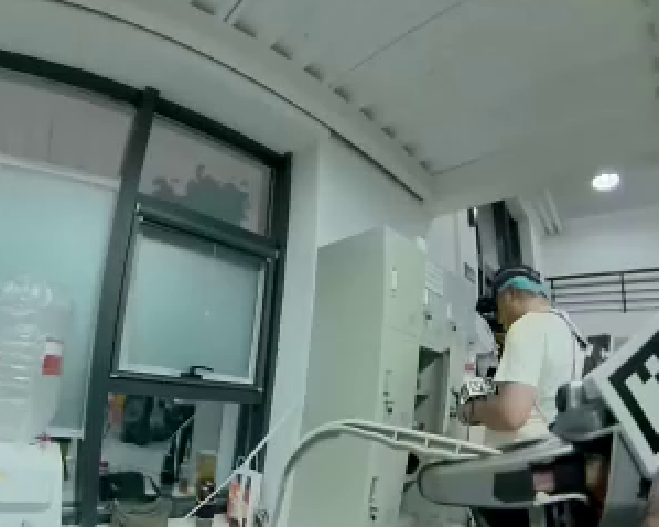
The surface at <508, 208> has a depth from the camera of 286.9 in.
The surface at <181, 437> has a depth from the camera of 60.1 in.
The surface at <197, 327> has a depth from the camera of 62.2 in.
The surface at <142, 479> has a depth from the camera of 50.3 in.
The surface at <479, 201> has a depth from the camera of 109.8 in.
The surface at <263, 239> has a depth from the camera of 77.3 in.
